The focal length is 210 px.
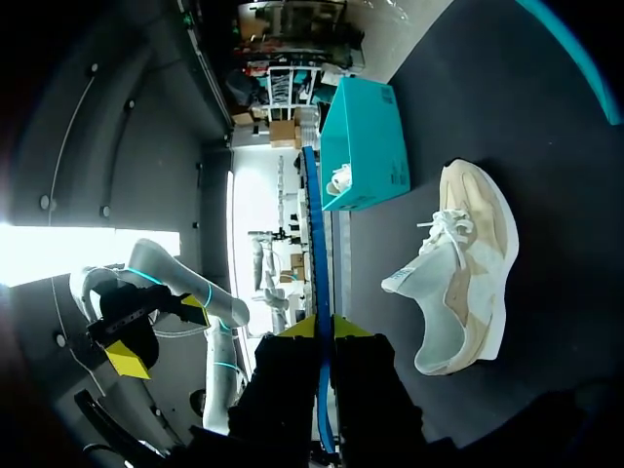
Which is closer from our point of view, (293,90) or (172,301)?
(172,301)

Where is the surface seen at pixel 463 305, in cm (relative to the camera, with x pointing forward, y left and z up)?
(16.9, -14.2, -6.8)

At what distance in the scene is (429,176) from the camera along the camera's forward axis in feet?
1.13

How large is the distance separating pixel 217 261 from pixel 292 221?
225.9cm

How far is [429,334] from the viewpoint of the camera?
0.23 metres

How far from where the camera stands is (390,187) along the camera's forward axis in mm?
404

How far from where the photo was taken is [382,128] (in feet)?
1.30

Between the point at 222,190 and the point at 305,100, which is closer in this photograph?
the point at 305,100

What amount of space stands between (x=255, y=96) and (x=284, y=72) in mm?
759

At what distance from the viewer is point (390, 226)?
1.716 feet

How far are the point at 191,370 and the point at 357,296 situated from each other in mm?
4553

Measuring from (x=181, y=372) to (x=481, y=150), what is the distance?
4785 millimetres

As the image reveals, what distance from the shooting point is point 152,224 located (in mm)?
2557

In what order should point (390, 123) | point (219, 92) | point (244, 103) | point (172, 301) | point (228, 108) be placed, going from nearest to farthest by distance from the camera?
1. point (172, 301)
2. point (390, 123)
3. point (244, 103)
4. point (219, 92)
5. point (228, 108)

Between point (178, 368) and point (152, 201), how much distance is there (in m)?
3.15

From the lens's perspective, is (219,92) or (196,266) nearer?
(219,92)

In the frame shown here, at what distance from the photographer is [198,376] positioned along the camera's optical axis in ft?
10.59

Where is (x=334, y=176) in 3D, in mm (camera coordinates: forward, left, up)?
(592, -28, 189)

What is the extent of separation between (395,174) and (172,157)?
169.95 inches

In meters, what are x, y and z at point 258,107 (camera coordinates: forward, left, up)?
(3.253, 1.308, 2.595)

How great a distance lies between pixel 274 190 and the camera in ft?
15.46

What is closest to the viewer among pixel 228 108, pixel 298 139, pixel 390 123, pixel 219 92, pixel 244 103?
pixel 390 123

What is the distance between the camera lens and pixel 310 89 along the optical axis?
2918 mm
